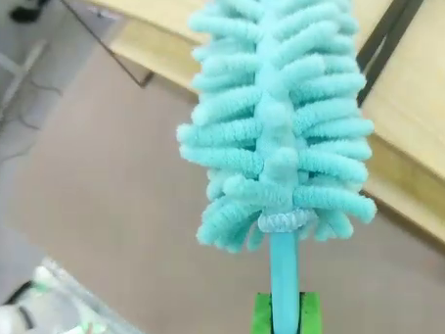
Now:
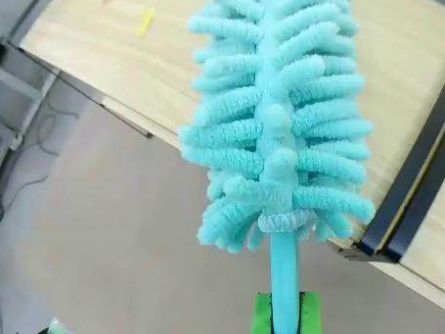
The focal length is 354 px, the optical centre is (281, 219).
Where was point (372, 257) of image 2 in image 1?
hidden
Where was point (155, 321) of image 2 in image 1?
[144, 252]
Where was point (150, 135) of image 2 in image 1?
[147, 82]
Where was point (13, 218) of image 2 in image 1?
out of view
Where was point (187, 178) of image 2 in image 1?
[178, 122]
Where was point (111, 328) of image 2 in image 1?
[101, 262]
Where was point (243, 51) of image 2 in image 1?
moved
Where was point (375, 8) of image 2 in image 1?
out of view
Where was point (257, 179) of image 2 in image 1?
moved
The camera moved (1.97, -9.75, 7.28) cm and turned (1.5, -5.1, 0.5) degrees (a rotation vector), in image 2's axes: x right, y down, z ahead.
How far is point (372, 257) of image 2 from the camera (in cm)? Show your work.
In image 1: hidden, so can't triangulate
Estimated depth ≈ 20.4 cm
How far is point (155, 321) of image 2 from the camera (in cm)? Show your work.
In image 1: (144, 252)
Lens distortion: too large to triangulate
Estimated depth ≈ 57.7 cm
